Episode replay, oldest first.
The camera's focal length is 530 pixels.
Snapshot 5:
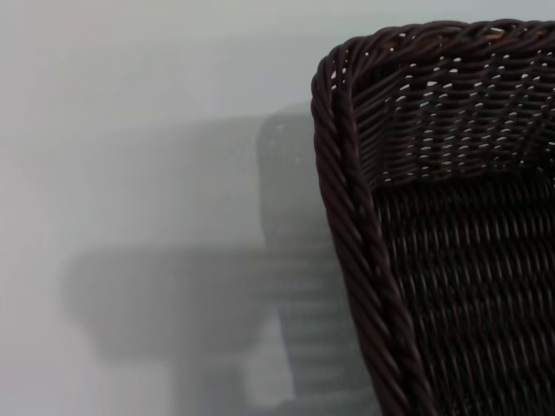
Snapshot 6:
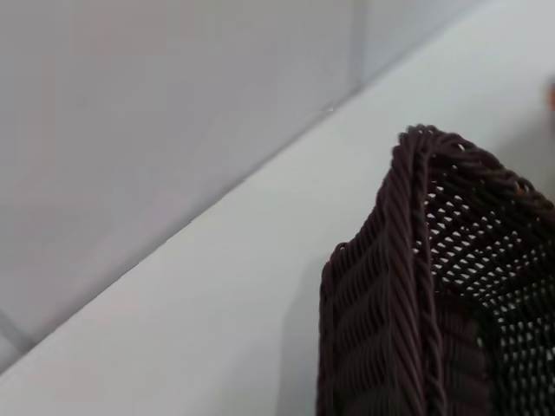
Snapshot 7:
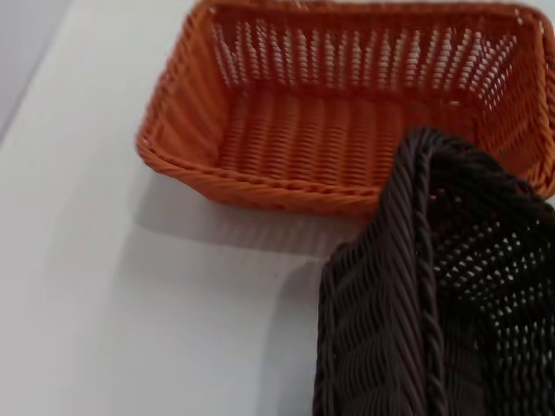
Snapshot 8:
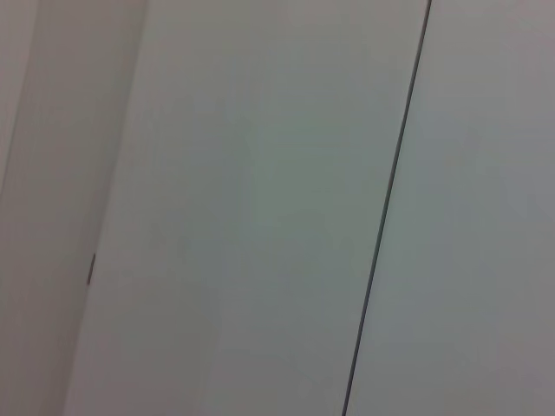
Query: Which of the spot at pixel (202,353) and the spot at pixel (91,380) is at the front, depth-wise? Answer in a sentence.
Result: The spot at pixel (202,353) and the spot at pixel (91,380) differ in depth, and the closer of them is the spot at pixel (202,353).
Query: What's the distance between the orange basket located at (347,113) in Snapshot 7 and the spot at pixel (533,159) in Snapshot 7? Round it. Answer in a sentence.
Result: The distance of the orange basket located at (347,113) in Snapshot 7 from the spot at pixel (533,159) in Snapshot 7 is about 7in.
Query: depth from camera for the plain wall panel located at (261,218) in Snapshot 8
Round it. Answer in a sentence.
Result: In camera coordinates, the plain wall panel located at (261,218) in Snapshot 8 has a depth of 24in.
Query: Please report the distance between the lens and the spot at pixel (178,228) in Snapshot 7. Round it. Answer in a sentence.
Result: From the lens, the spot at pixel (178,228) in Snapshot 7 is about 19in away.
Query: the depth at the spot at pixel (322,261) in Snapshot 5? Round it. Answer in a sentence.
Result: The z-distance from the camera to the spot at pixel (322,261) in Snapshot 5 is 13in.
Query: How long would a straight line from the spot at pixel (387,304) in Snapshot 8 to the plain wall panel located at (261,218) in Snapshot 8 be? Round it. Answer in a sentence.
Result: The distance of the spot at pixel (387,304) in Snapshot 8 from the plain wall panel located at (261,218) in Snapshot 8 is about 7in.
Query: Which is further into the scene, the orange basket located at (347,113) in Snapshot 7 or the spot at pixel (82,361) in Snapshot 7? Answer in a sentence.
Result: Between the orange basket located at (347,113) in Snapshot 7 and the spot at pixel (82,361) in Snapshot 7, the object deeper in the scene is the orange basket located at (347,113) in Snapshot 7.
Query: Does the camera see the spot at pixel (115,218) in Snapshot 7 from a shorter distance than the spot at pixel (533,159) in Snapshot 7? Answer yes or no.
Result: No
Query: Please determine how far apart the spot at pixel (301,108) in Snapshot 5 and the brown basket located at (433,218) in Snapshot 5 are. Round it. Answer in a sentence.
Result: The 3D distance between the spot at pixel (301,108) in Snapshot 5 and the brown basket located at (433,218) in Snapshot 5 comes to 5in.
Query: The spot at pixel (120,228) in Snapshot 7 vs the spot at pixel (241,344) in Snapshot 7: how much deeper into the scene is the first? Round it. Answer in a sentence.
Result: Compared with the spot at pixel (241,344) in Snapshot 7, the spot at pixel (120,228) in Snapshot 7 is farther from the lens by 3in.
